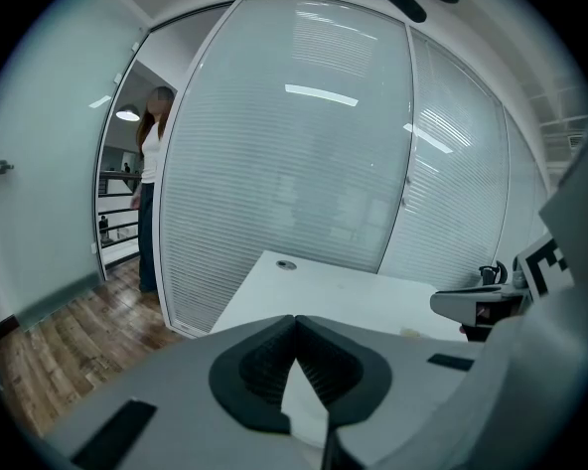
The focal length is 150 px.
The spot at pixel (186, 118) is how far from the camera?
approximately 494 mm
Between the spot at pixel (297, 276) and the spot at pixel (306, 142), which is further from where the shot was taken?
the spot at pixel (306, 142)
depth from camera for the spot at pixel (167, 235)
approximately 611 mm
